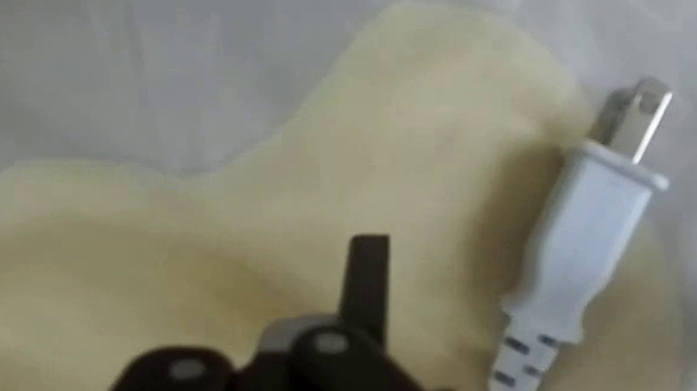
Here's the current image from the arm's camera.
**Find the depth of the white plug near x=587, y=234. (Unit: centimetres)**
16.4 cm

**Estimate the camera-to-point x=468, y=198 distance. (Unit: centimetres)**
18.1 cm

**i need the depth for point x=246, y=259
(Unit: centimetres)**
18.9 cm

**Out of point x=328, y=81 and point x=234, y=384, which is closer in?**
point x=234, y=384

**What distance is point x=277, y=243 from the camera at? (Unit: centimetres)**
18.8 cm

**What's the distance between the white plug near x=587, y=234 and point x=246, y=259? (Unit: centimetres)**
7.2 cm

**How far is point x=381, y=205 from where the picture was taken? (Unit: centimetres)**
18.4 cm

